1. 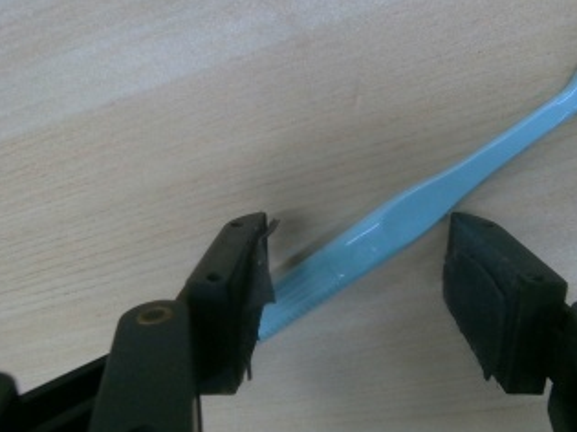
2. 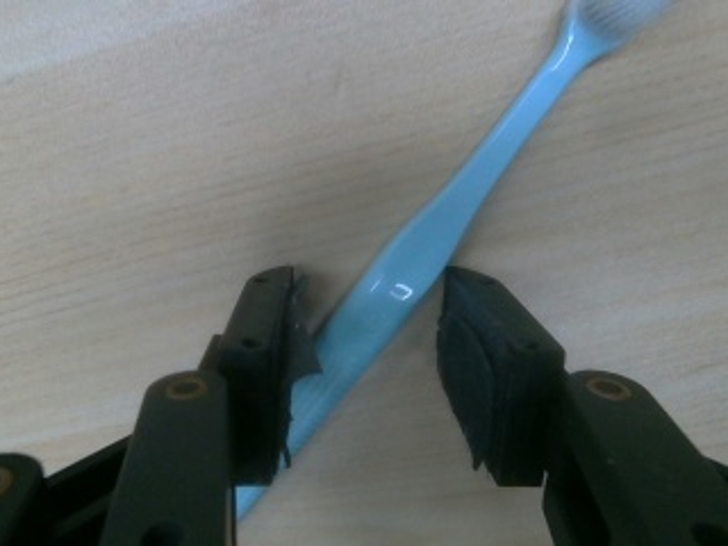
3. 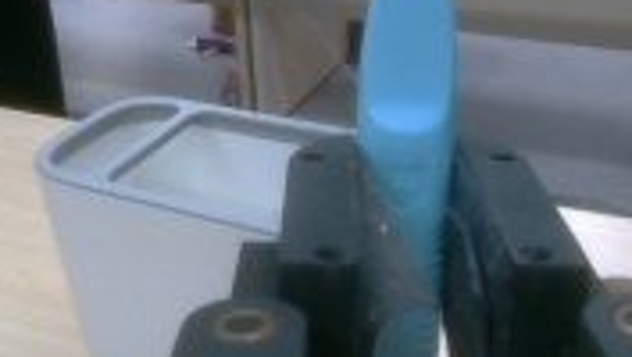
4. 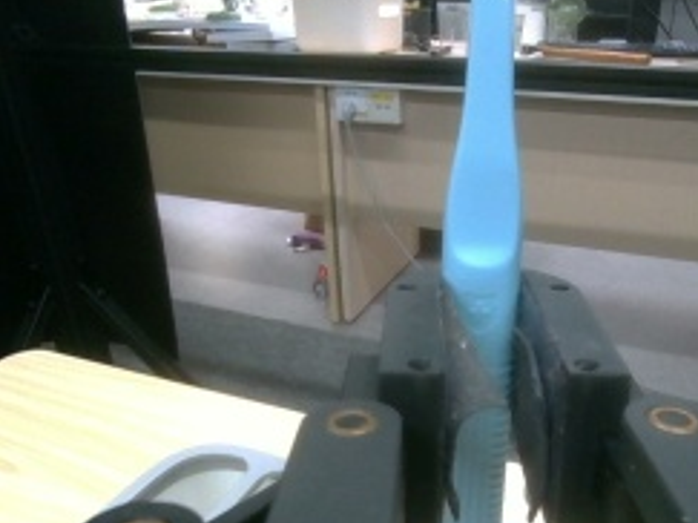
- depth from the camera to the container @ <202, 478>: 24 centimeters
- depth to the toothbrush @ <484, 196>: 9 centimeters
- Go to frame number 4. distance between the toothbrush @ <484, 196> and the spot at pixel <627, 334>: 182 centimeters
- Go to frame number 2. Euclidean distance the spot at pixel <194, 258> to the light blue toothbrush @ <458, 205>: 6 centimeters
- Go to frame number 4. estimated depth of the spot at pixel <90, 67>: 119 centimeters
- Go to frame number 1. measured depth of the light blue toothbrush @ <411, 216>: 11 centimeters
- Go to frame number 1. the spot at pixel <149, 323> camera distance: 7 centimeters
